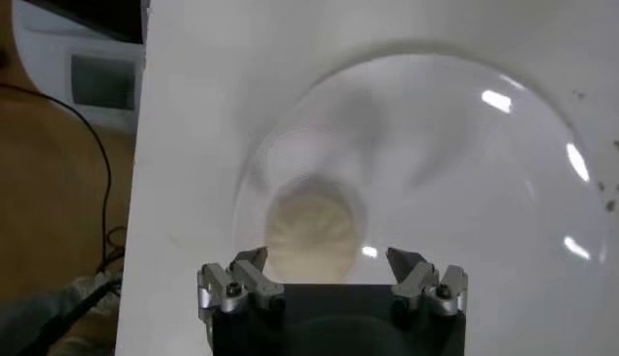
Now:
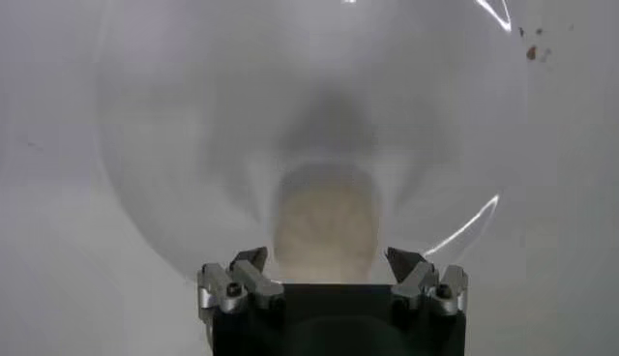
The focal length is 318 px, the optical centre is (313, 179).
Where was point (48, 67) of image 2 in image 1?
[199, 179]
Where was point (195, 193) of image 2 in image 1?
hidden
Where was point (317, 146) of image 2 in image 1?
hidden
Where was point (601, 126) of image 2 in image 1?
out of view
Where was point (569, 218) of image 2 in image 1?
out of view
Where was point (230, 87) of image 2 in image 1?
[338, 210]
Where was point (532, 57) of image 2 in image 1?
[612, 209]
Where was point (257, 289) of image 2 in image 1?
on the gripper
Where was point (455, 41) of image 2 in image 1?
[538, 191]
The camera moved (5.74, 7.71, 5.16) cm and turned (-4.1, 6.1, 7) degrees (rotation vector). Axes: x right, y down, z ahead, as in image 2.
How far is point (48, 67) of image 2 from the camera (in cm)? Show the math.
Same point in image 1: (199, 179)
Lens distortion: small
With the camera's turn undone = (199, 179) rotated by (4.1, -6.1, -7) degrees = (159, 172)
Shift in x = 159 − 48 = 111 px
Pixels from centre = 159 − 313 = -154 px
Depth = (focal length × move right − pixels from centre × move ahead) ÷ shift = (318 × 5.74 − (-154) × 5.16) ÷ 111 = (1825.32 − (-794.64)) ÷ 111 = 2619.96 ÷ 111 = 23.6 cm
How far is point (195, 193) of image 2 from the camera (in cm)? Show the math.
Same point in image 1: hidden, so can't triangulate
Estimated depth ≈ 24.7 cm
